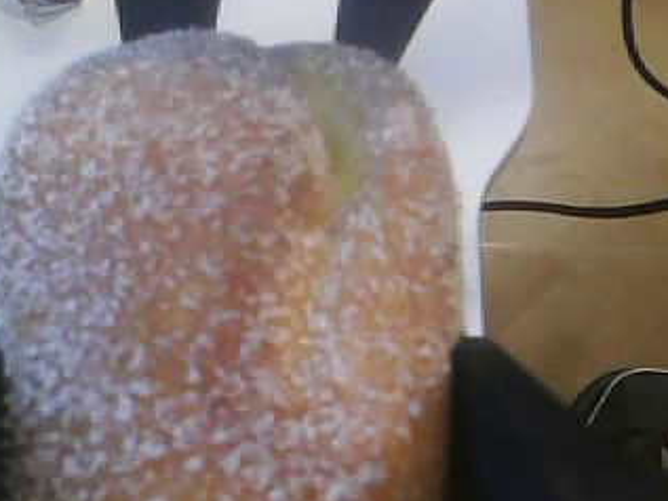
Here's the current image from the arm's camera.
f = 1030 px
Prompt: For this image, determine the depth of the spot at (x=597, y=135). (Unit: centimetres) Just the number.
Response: 121.6

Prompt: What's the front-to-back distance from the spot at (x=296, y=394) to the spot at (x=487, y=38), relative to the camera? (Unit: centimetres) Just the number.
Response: 34.7

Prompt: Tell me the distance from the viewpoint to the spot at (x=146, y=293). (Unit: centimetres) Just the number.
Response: 9.8

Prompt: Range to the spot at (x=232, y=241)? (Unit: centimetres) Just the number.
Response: 9.9

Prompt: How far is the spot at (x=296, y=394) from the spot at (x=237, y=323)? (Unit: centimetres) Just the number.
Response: 0.8

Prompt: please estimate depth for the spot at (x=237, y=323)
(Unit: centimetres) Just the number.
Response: 9.7

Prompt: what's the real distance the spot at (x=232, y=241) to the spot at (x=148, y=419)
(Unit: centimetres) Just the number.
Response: 1.8

